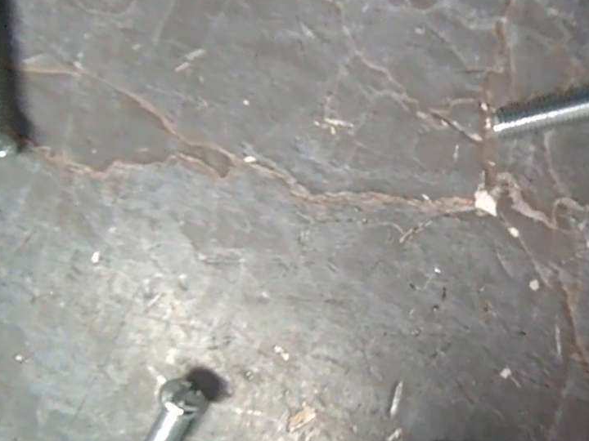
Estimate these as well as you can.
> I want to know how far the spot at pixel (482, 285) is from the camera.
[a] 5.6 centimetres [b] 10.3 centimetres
[b] 10.3 centimetres
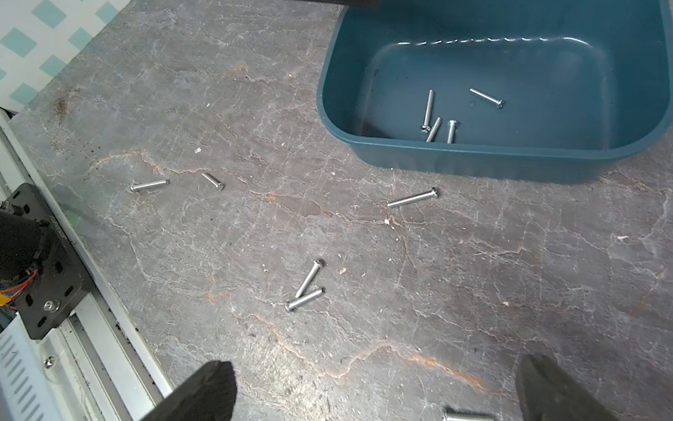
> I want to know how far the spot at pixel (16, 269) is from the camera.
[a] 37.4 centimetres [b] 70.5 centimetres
[a] 37.4 centimetres
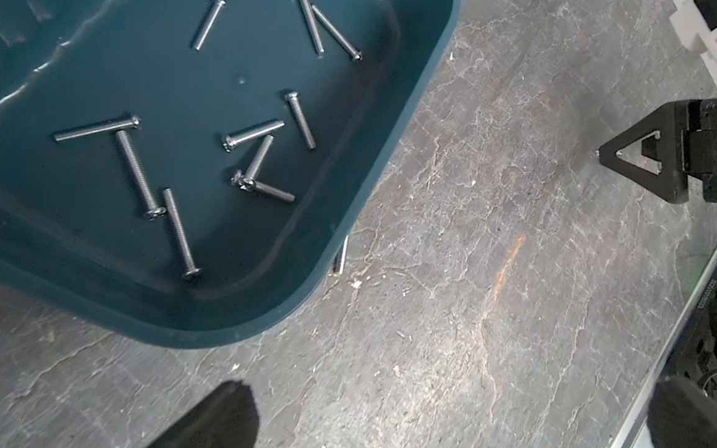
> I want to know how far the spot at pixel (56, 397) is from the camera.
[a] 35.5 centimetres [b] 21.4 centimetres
[b] 21.4 centimetres
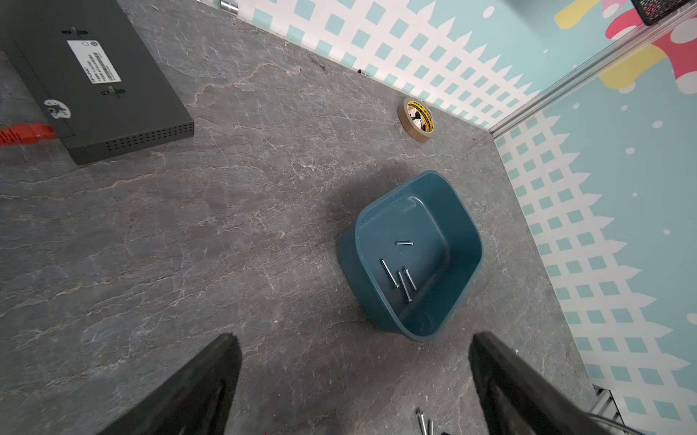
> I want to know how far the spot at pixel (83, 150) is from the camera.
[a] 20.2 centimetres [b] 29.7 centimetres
[a] 20.2 centimetres
